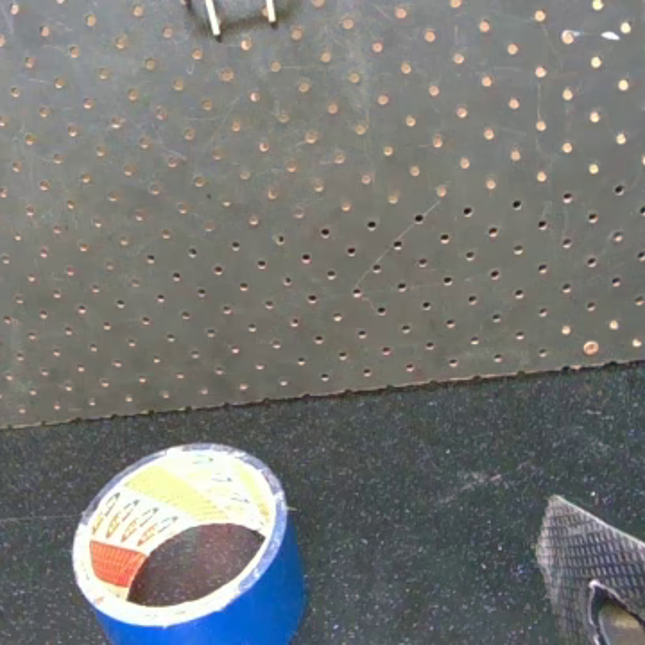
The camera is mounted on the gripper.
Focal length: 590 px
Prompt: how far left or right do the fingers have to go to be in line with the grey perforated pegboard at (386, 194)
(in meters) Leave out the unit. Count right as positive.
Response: 0.059

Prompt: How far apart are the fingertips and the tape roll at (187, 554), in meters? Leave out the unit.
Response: 0.204

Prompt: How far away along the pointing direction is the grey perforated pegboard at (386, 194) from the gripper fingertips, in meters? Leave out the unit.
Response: 0.237

